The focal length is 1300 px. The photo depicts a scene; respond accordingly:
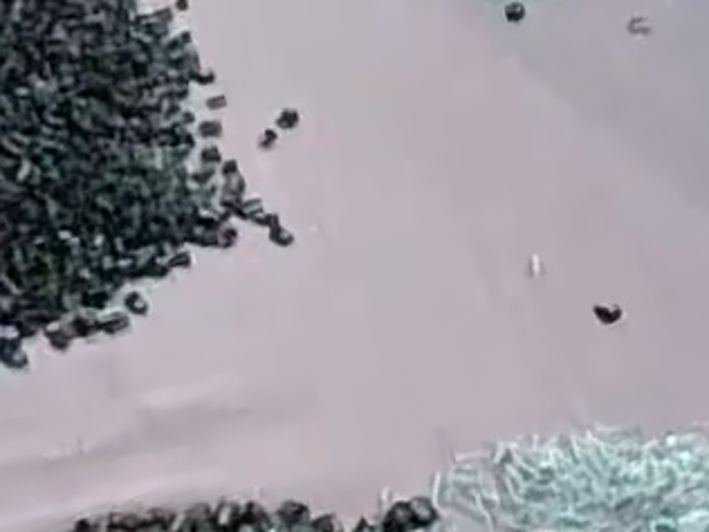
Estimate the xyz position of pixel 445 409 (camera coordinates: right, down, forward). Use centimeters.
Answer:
(4.7, 7.3, 67.3)

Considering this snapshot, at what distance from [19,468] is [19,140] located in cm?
23.9

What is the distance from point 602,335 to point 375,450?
0.509 ft

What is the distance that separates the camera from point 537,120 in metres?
0.913

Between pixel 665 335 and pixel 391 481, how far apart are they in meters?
0.195

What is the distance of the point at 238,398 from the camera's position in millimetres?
675

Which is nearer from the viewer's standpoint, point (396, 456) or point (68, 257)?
point (396, 456)

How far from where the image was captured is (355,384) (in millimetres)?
685

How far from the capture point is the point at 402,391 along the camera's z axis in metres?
0.681

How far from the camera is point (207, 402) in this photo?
2.217ft

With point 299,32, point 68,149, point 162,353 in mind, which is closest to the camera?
point 162,353

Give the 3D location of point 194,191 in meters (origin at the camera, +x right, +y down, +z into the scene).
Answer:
(-0.099, -0.046, 0.814)

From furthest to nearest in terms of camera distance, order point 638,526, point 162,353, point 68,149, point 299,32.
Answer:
point 299,32 > point 68,149 > point 162,353 > point 638,526

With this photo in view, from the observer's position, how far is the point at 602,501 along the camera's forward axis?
61.3 centimetres

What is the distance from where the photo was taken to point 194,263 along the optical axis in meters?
0.766

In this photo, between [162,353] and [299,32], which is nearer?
[162,353]

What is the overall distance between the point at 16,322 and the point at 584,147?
1.296 feet

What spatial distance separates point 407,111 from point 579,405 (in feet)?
0.987

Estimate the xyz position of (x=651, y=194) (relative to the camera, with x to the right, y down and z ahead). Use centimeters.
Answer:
(19.5, -4.7, 84.5)

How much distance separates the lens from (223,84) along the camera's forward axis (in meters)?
0.926

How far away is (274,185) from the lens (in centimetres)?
83.2

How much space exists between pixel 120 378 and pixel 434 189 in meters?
0.248

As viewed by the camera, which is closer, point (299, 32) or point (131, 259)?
point (131, 259)
